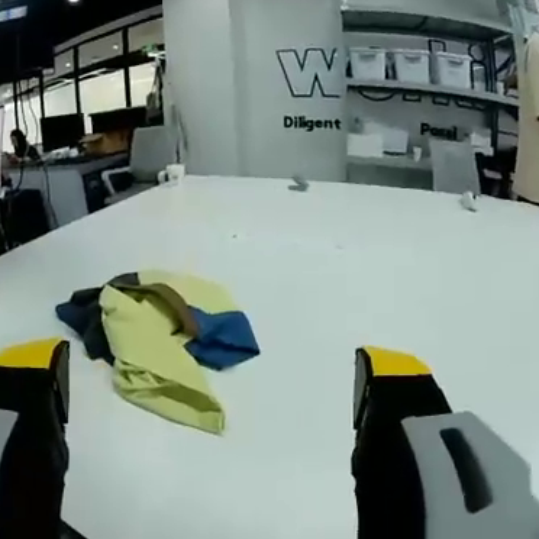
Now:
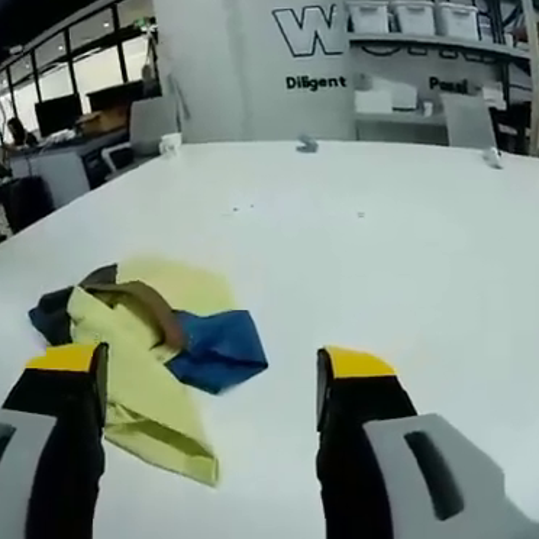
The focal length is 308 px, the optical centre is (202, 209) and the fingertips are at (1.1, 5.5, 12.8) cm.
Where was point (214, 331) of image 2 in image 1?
[218, 325]
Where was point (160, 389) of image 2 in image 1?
[180, 363]
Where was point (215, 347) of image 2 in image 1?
[219, 336]
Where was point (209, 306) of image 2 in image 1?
[214, 306]
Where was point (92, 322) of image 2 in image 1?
[122, 312]
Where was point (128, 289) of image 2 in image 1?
[153, 288]
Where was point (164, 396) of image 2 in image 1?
[184, 368]
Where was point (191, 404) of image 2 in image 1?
[203, 376]
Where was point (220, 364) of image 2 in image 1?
[222, 349]
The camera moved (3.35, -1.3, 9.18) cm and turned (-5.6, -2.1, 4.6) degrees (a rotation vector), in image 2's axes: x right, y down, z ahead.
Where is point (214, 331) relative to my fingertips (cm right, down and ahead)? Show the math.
In image 1: (218, 325)
Lens distortion: small
Without the rotation = (218, 325) rotated by (5.6, 2.1, -4.6) degrees = (236, 290)
Shift in y = 290 - 331 = -41 px
Pixels from centre = 290 - 209 = 81 px
Depth = (focal length · move down - pixels from centre · move ahead) / shift = (308 · (-1.3) - 81 · 9.18) / (-41) = (-400.4 - 743.58) / (-41) = -1143.98 / (-41) = 27.9 cm
Right of the camera ≈ 1.1 cm
Down from the camera ≈ 11.7 cm
Offset = (right, down, depth) - fingertips = (1.1, 11.7, 27.9) - (1.1, 5.5, 12.8) = (0.0, 6.2, 15.1) cm
Between the fingers? no
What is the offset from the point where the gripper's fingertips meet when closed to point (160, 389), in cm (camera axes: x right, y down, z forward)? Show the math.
In image 1: (180, 363)
Lens distortion: too large to triangulate
Depth ≈ 21.4 cm
Right of the camera ≈ -3.4 cm
Down from the camera ≈ 14.4 cm
Offset = (right, down, depth) - fingertips = (-3.4, 14.4, 21.4) - (1.1, 5.5, 12.8) = (-4.5, 8.9, 8.6) cm
Between the fingers? no
